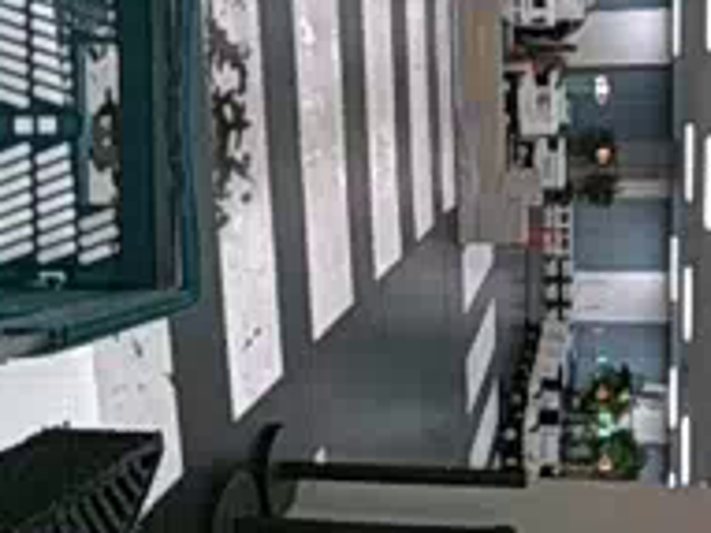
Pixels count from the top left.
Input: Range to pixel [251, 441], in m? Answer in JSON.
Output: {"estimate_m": 2.80}
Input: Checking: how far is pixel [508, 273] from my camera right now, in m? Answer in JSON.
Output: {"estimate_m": 10.00}
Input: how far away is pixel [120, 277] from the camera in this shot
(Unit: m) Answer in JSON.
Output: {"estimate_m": 0.46}
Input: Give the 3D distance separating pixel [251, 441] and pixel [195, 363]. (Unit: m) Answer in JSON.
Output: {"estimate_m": 0.51}
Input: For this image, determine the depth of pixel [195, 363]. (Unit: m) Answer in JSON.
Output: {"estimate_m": 2.41}
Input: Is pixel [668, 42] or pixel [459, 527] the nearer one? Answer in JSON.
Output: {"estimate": "pixel [459, 527]"}
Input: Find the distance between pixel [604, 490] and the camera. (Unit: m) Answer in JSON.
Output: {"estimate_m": 2.99}
